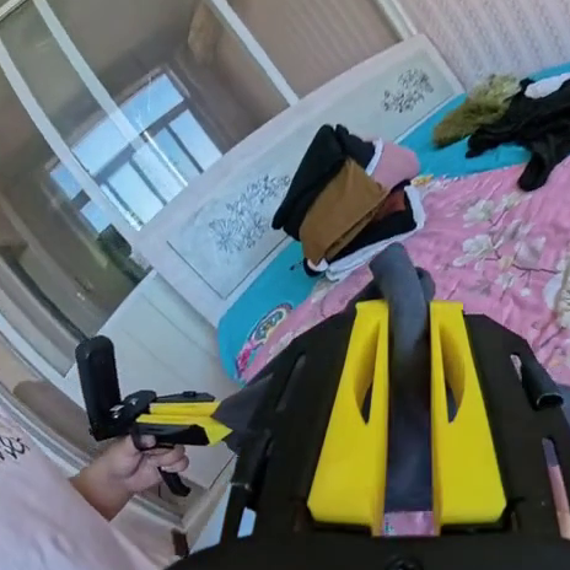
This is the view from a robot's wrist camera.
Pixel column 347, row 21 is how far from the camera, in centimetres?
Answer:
180.6
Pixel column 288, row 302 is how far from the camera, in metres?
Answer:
1.059
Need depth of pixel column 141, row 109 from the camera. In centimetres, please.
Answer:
137.8
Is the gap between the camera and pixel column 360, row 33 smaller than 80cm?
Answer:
No.
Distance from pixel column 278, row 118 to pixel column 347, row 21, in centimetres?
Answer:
107.7
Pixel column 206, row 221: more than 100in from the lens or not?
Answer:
No.
